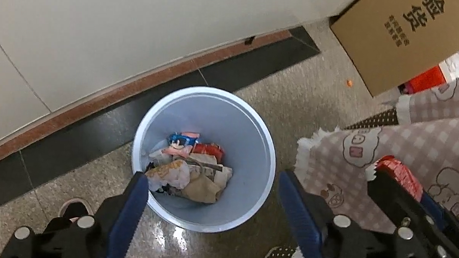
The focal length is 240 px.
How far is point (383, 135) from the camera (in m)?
0.247
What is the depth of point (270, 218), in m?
0.639
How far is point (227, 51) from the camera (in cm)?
76.4
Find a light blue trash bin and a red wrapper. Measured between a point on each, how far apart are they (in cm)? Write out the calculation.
Light blue trash bin: at (213, 113), depth ≈ 47.9 cm
Red wrapper: at (211, 149), depth ≈ 57.3 cm
Difference in the image plane ≈ 9.0 cm
Depth difference = 57.3 − 47.9 = 9.4 cm
Straight-line distance = √(difference in the image plane² + depth difference²) = √(9.0² + 9.4²) = 13.0 cm
